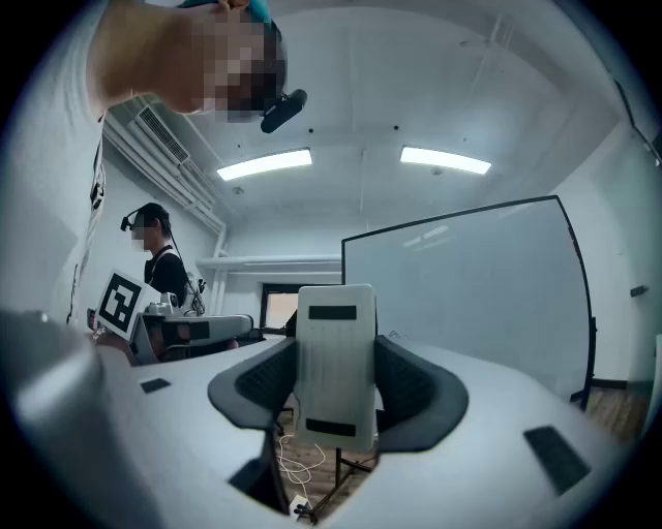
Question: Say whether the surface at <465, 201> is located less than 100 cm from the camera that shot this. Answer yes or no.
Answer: No

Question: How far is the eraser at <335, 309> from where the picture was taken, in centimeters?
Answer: Roughly 9.7 cm

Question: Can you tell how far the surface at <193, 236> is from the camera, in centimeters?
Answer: Roughly 218.1 cm

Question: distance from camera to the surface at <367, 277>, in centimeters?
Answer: Roughly 76.8 cm

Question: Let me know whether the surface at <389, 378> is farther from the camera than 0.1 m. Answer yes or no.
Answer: No

